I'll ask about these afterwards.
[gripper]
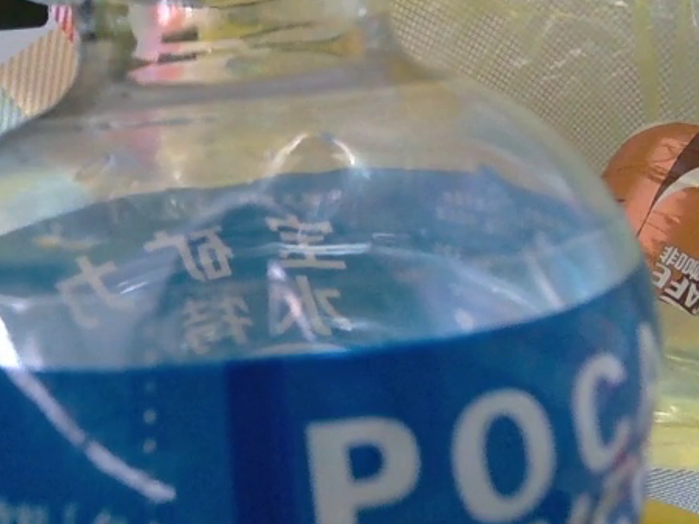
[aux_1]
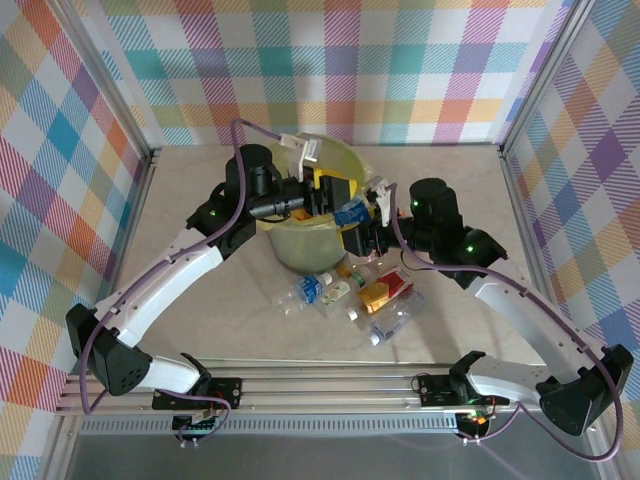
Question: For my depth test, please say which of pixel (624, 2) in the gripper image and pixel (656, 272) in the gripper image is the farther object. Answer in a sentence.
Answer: From the camera's viewpoint, the farther of pixel (624, 2) in the gripper image and pixel (656, 272) in the gripper image is pixel (624, 2) in the gripper image.

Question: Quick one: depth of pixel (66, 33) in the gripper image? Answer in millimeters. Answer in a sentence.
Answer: The range from the camera to pixel (66, 33) in the gripper image is 610mm.

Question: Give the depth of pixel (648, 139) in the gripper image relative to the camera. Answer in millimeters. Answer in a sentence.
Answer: In camera coordinates, pixel (648, 139) in the gripper image has a depth of 279mm.

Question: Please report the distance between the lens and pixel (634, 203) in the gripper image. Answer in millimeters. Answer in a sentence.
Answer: From the lens, pixel (634, 203) in the gripper image is about 267mm away.

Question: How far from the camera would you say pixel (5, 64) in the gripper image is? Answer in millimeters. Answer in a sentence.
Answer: Judging by eye, pixel (5, 64) in the gripper image is 598mm from the camera.

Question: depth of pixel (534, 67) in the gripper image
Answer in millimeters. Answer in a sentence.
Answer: Relative to the camera, pixel (534, 67) in the gripper image sits at a depth of 346mm.

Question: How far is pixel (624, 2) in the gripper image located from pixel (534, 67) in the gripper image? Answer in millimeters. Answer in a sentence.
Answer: Going straight from pixel (624, 2) in the gripper image to pixel (534, 67) in the gripper image covers 53mm.

